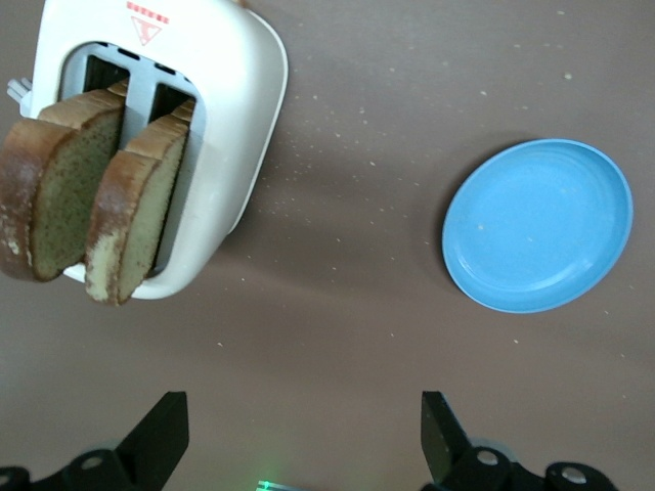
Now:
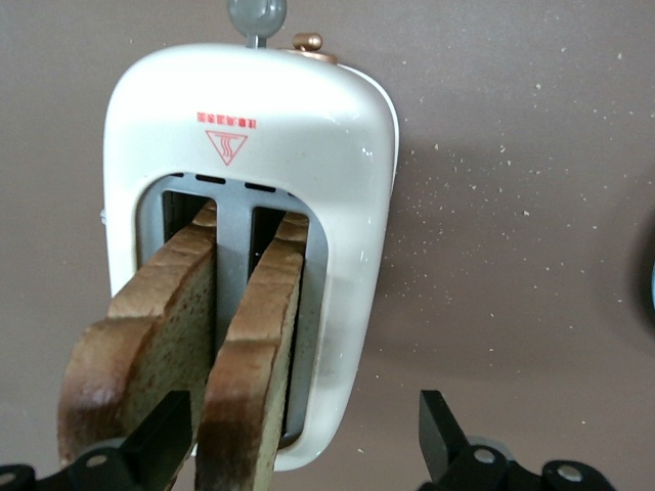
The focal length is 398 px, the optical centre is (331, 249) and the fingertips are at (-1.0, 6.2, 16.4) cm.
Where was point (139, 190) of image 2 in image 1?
[70, 48]
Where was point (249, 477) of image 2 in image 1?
[126, 227]
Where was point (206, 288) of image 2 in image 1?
[111, 137]
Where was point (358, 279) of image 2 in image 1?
[226, 154]
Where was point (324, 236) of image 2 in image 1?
[205, 113]
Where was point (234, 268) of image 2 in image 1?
[136, 126]
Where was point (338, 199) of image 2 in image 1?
[219, 89]
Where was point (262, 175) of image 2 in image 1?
[167, 60]
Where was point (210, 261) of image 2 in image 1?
[118, 117]
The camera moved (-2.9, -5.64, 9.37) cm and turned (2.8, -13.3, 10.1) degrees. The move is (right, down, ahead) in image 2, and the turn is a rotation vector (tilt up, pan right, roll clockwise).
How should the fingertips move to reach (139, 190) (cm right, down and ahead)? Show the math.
Same point in image 1: (70, 48)
Lens distortion: small
With the camera's turn undone = (70, 48) rotated by (-2.8, 13.3, -10.1) degrees = (165, 128)
Disparity in y = 128 − 190 = -62 px
Pixels from centre = 128 − 249 = -121 px
Depth = (focal length × move down − pixels from centre × move ahead) / disparity = (398 × (-5.64) − (-121) × 9.37) / (-62) = (-2244.72 − (-1133.77)) / (-62) = -1110.95 / (-62) = 17.9 cm
Right of the camera = (x − centre x) × depth / focal length = (139 − 331) × 17.9 / 398 = -8.6 cm
Down from the camera = (y − centre y) × depth / focal length = (190 − 249) × 17.9 / 398 = -2.7 cm
From the fingertips = (right, down, depth) − fingertips = (-8.6, -2.7, 17.9) − (-1.0, 6.2, 16.4) = (-7.6, -8.9, 1.5) cm
If I closed now, would that point be between the fingertips? no
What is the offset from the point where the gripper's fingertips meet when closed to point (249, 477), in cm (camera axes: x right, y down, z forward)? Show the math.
Same point in image 1: (126, 227)
Lens distortion: small
With the camera's turn undone = (126, 227) rotated by (-2.8, 13.3, -10.1) degrees = (233, 273)
Disparity in y = 273 − 477 = -204 px
Pixels from centre = 273 − 249 = 24 px
Depth = (focal length × move down − pixels from centre × move ahead) / disparity = (398 × (-5.64) − 24 × 9.37) / (-204) = (-2244.72 − 224.88) / (-204) = -2469.6 / (-204) = 12.1 cm
Right of the camera = (x − centre x) × depth / focal length = (249 − 331) × 12.1 / 398 = -2.5 cm
Down from the camera = (y − centre y) × depth / focal length = (477 − 249) × 12.1 / 398 = 6.9 cm
From the fingertips = (right, down, depth) − fingertips = (-2.5, 6.9, 12.1) − (-1.0, 6.2, 16.4) = (-1.5, 0.7, -4.3) cm
If I closed now, would that point be between the fingertips? maybe
